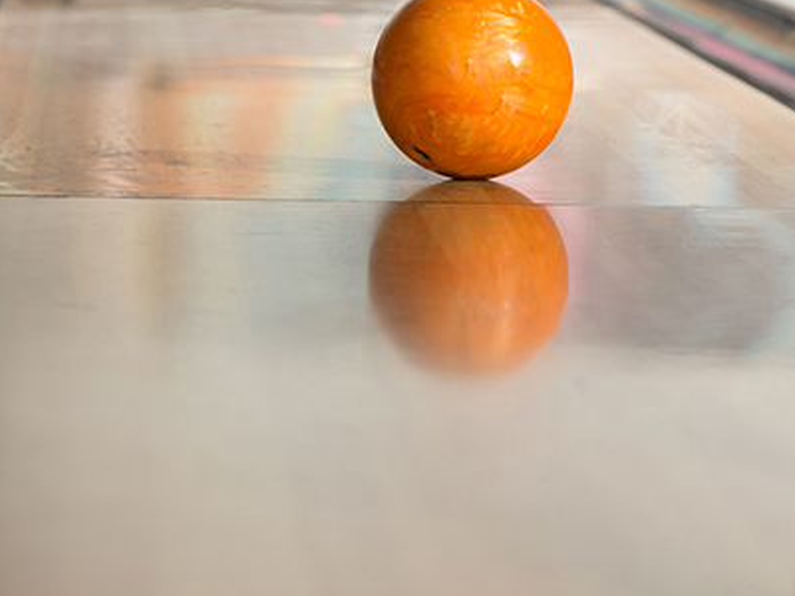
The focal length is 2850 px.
Does the orange bowling ball at (472, 78) measure less than 0.3 feet from side to side?
1. Yes
2. No

2.

Depth to the orange bowling ball at (472, 78), please.
1. 15.6 feet
2. 22.6 feet
3. 7.4 feet
4. 10.7 feet

4.

